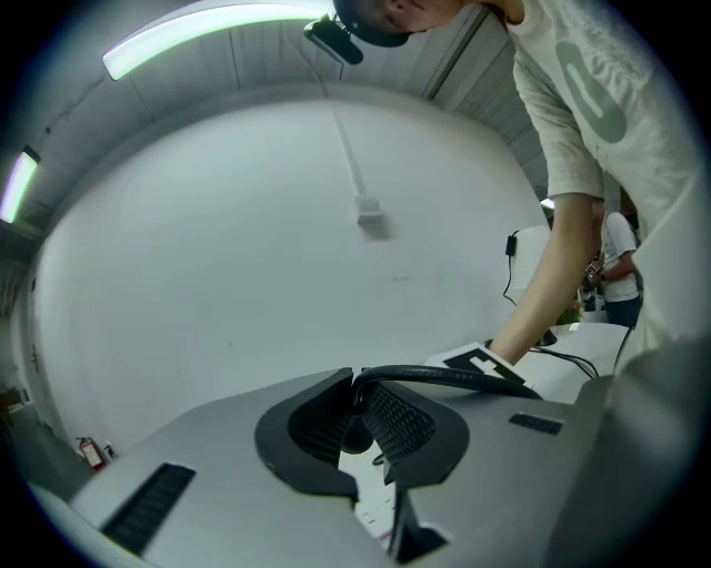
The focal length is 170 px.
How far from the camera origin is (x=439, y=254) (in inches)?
24.54

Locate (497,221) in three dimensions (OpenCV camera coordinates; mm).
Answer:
(810, -362, 762)

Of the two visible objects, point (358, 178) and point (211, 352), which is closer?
point (211, 352)

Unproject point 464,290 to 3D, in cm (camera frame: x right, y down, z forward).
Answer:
(45.5, 2.5, 62.9)

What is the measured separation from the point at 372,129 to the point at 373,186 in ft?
1.359

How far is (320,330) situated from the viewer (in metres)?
0.489

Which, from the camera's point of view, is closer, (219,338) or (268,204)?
(219,338)

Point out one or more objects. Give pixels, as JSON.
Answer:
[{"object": "cord", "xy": [456, 376]}]

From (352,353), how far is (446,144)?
4.076 feet

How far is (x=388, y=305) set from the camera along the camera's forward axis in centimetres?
54.4

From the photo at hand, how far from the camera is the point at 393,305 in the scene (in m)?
0.549

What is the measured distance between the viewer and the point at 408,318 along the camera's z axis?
55.4 centimetres

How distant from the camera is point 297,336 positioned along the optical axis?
471 mm

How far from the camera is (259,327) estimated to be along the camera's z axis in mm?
451

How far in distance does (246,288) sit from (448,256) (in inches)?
29.35

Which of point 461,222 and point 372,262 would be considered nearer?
point 372,262

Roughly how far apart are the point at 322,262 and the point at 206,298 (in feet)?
1.302

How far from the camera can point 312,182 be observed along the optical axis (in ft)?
1.816
